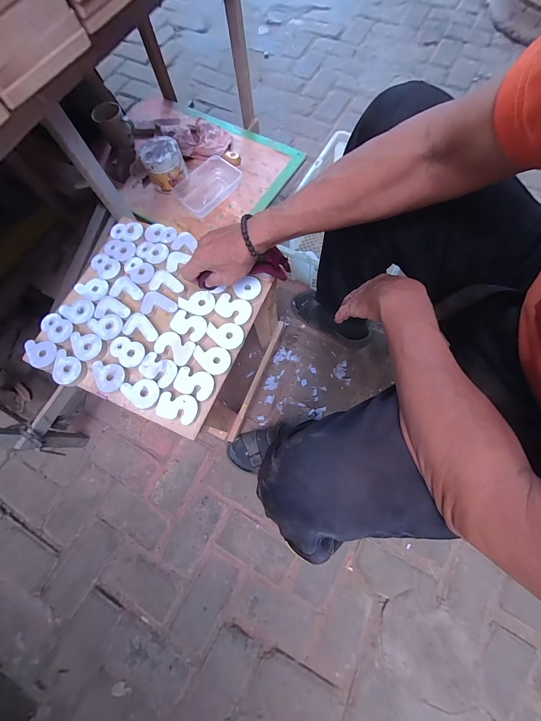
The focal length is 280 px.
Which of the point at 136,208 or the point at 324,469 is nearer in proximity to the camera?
the point at 324,469

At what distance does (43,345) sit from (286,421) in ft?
1.83

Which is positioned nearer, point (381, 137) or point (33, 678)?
point (381, 137)

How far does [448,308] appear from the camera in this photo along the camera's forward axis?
1.284 feet

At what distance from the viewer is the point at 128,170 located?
2.582 feet

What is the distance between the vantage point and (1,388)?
0.84 metres

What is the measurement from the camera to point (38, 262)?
0.80 metres

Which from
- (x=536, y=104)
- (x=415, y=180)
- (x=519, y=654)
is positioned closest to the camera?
(x=536, y=104)

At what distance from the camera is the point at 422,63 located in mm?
1247

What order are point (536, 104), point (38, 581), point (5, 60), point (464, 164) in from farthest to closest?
point (38, 581)
point (5, 60)
point (464, 164)
point (536, 104)

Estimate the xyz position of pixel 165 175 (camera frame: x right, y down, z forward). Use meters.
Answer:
(-0.275, -0.483, 0.725)

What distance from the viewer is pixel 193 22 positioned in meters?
1.41

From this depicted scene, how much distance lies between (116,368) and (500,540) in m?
0.50

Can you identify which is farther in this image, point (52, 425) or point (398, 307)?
point (52, 425)

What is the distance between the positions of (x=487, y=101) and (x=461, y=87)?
1.49 metres

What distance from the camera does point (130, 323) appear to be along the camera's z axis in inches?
18.49

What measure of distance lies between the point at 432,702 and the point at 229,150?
4.660 ft

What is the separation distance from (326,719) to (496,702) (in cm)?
37.4

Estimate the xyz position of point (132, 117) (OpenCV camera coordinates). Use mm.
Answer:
(-441, -774, 884)

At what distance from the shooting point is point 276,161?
77.5cm

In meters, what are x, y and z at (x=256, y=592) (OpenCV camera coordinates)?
(-0.034, 0.562, 0.672)

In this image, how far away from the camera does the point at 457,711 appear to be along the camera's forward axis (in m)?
0.59

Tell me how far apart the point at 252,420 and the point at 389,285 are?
54.8cm
